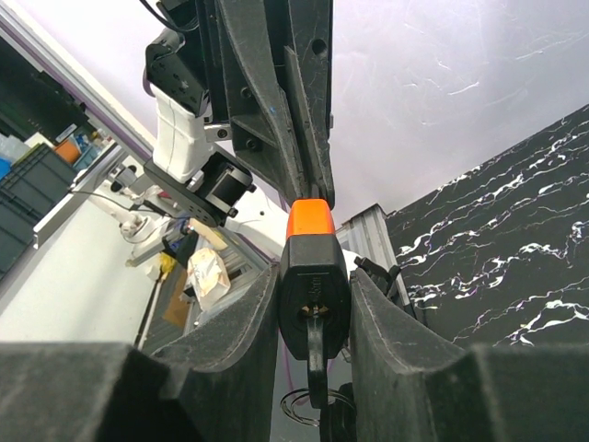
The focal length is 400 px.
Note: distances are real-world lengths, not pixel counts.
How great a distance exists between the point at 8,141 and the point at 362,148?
2.760 meters

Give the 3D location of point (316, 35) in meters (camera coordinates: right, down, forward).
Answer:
(0.011, -0.092, 0.198)

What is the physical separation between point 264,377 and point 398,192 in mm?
809

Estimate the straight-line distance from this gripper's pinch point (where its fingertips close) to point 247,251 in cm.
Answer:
77.7

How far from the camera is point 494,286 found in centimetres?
58.3

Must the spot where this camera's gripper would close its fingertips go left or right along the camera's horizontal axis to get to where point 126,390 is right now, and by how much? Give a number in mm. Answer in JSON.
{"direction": "left", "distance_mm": 17}

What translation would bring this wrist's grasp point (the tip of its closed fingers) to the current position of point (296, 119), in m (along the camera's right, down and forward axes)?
(-0.001, -0.069, 0.047)

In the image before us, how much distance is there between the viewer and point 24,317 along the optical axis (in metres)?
2.171

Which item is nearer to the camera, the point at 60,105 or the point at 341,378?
the point at 341,378

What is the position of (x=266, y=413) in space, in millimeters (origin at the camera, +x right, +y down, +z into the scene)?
(-7, 47, 96)

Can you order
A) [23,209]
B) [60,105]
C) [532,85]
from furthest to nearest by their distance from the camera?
[23,209] > [60,105] > [532,85]

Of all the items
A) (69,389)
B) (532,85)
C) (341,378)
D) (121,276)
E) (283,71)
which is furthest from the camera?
(121,276)

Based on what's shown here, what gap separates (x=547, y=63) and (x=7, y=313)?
98.65 inches

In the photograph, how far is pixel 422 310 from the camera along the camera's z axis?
635 millimetres

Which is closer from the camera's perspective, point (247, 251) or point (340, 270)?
point (340, 270)

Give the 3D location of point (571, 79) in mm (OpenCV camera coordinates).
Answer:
(523, -268, 718)

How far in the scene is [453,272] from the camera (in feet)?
2.126

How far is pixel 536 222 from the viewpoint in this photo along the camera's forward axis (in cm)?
61.0

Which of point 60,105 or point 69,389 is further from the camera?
point 60,105

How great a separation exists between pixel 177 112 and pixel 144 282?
2.894 metres

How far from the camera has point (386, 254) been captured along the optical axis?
778 millimetres

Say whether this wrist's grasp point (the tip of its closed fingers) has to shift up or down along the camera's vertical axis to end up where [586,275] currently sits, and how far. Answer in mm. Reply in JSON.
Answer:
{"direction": "down", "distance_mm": 54}

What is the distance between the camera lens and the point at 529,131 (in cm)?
75.2

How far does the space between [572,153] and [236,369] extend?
0.783 m

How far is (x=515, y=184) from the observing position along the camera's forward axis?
689mm

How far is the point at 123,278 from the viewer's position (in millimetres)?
2906

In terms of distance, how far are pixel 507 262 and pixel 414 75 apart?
37.4cm
